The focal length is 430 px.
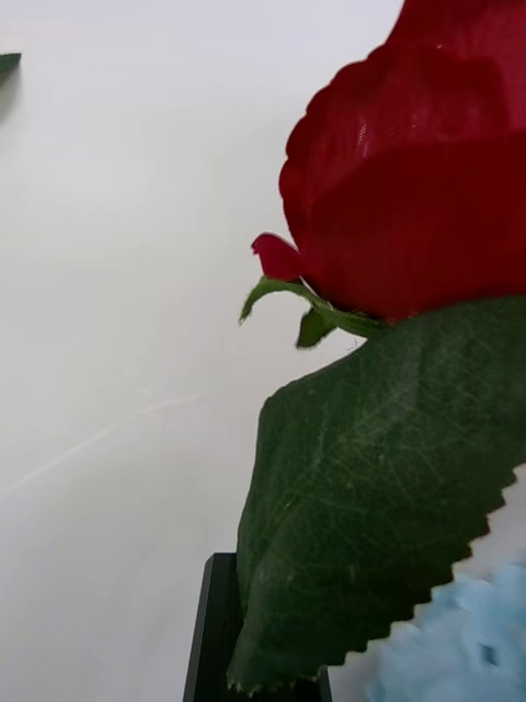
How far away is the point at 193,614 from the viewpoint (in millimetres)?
195

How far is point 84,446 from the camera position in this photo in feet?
0.68

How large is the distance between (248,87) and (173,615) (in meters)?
0.30

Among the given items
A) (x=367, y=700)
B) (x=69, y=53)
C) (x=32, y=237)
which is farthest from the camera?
(x=69, y=53)

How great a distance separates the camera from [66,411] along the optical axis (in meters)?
0.21

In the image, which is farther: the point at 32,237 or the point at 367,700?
the point at 32,237

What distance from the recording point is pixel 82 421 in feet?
0.69

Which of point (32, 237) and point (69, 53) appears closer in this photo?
point (32, 237)

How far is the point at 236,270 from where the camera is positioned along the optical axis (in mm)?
238

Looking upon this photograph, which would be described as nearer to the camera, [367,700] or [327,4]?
[367,700]

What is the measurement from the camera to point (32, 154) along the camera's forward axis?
242 millimetres

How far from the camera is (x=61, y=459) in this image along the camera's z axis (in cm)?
20.5

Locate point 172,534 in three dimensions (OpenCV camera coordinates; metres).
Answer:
(-0.042, 0.087, 0.203)

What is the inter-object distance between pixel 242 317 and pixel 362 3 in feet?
0.82

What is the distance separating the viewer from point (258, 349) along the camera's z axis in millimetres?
229

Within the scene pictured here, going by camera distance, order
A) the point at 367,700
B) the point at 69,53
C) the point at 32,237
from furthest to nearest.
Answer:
the point at 69,53, the point at 32,237, the point at 367,700

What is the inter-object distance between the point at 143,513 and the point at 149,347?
82 millimetres

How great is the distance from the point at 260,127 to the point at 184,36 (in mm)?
82

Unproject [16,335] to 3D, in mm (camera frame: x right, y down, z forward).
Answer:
(-124, -8, 217)

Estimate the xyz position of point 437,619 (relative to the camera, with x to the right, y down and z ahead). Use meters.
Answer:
(0.077, 0.116, 0.184)

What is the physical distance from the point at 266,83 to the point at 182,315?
163 mm

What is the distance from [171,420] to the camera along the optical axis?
8.47 inches

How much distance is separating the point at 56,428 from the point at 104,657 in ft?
0.34
